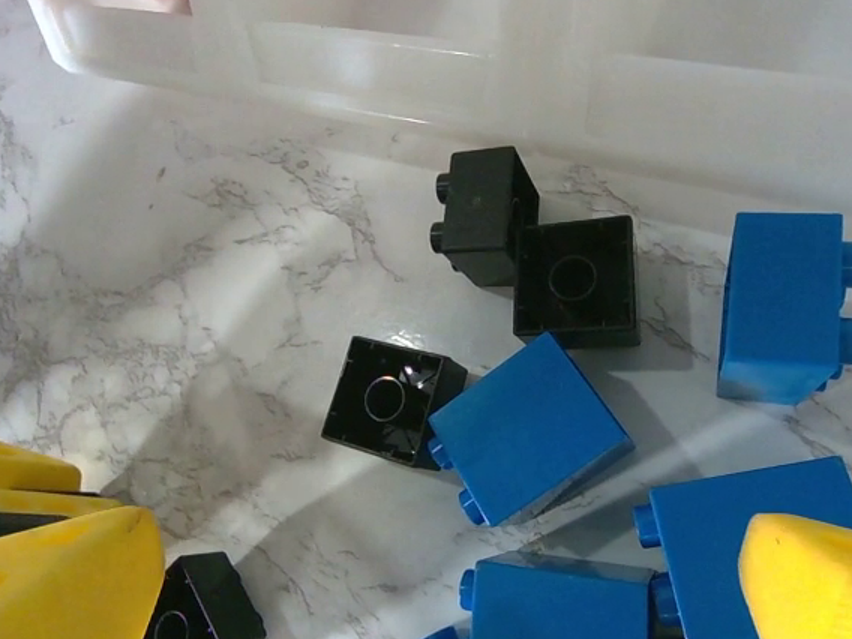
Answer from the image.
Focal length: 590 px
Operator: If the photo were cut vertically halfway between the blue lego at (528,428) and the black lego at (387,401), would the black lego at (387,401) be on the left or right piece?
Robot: Left
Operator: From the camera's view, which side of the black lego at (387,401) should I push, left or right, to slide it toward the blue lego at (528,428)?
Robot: Left
